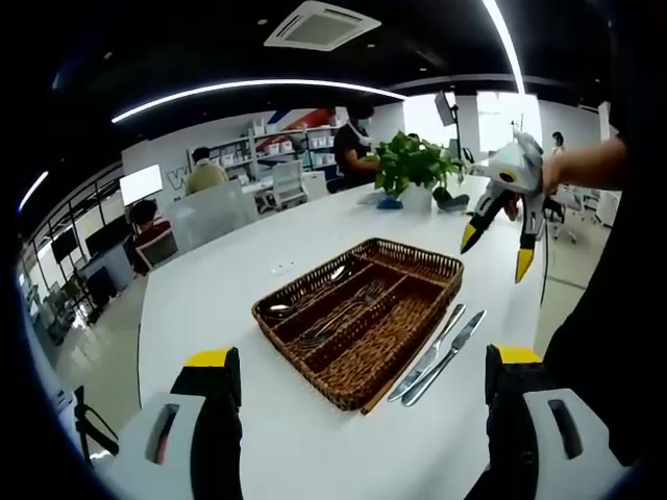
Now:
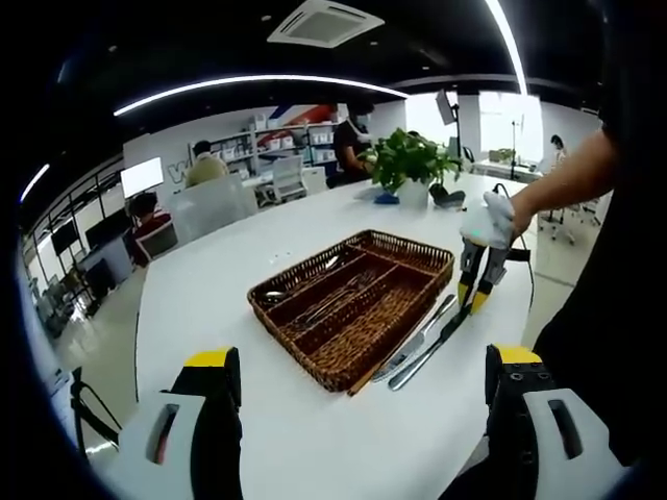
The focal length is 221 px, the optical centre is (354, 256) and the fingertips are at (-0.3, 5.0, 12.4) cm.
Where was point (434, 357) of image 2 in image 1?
[446, 370]
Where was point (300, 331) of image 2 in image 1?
[309, 348]
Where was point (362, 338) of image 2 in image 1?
[373, 353]
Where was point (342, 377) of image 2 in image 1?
[355, 397]
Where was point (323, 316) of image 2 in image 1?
[332, 331]
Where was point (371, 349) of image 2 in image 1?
[385, 367]
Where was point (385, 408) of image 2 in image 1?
[396, 424]
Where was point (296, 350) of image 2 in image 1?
[306, 369]
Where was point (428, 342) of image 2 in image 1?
[440, 355]
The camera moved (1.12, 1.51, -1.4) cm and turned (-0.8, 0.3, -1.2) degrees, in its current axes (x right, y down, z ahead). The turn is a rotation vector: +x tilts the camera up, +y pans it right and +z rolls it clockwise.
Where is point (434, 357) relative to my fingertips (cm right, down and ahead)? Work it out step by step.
Same point in image 1: (446, 370)
Lens distortion: too large to triangulate
Depth by eye ≈ 27.6 cm
Right of the camera ≈ 11.4 cm
Down from the camera ≈ 14.4 cm
From the fingertips = (right, down, depth) - fingertips = (11.4, 14.4, 27.6) - (-0.3, 5.0, 12.4) = (11.7, 9.4, 15.2) cm
Between the fingers? no
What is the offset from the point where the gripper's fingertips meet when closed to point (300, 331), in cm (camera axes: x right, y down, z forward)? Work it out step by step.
Same point in image 1: (309, 348)
Lens distortion: too large to triangulate
Depth by eye ≈ 33.6 cm
Right of the camera ≈ -8.8 cm
Down from the camera ≈ 12.2 cm
From the fingertips = (right, down, depth) - fingertips = (-8.8, 12.2, 33.6) - (-0.3, 5.0, 12.4) = (-8.5, 7.2, 21.2) cm
Between the fingers? no
